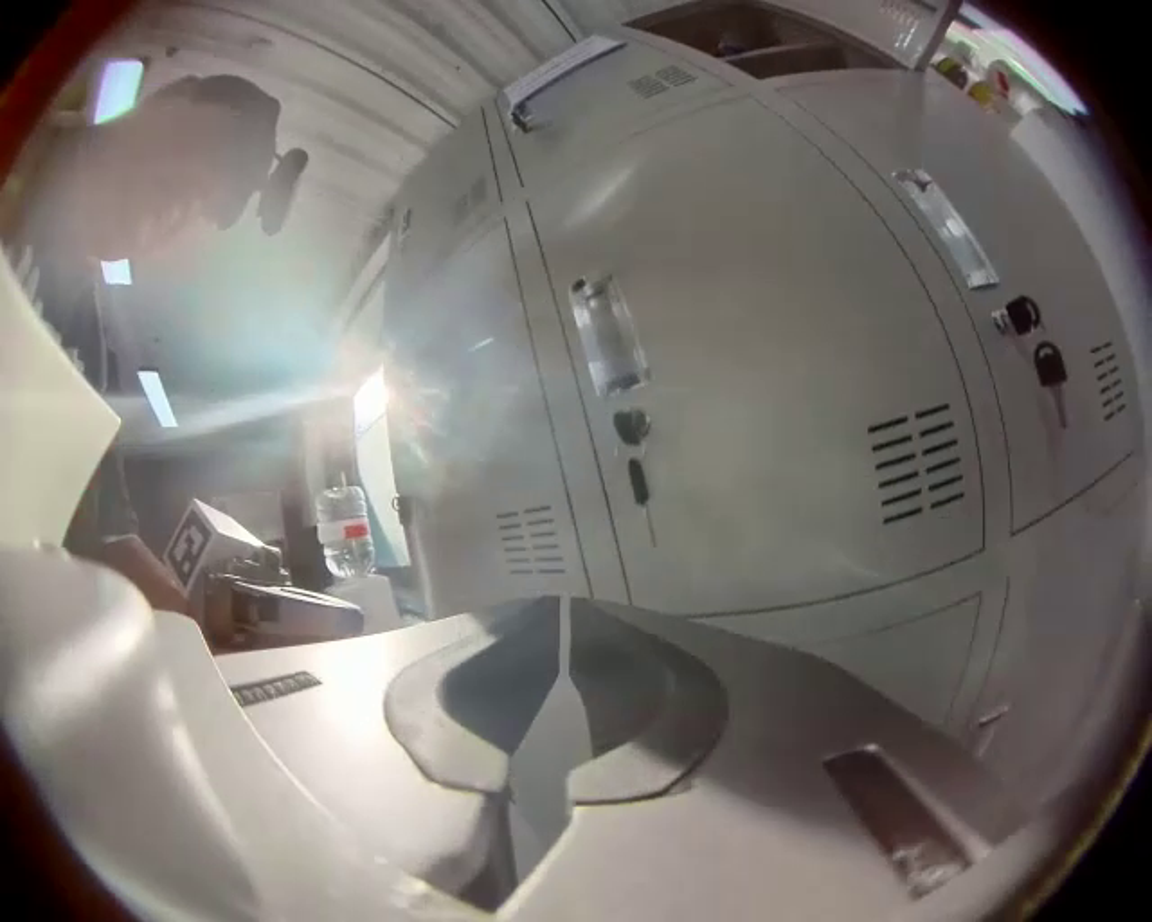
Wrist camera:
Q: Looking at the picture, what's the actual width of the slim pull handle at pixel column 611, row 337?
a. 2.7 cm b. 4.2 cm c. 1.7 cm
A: b
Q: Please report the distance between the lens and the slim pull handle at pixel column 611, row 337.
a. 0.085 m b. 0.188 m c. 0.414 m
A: b
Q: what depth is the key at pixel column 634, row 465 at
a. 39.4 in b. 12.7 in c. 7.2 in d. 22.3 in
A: c
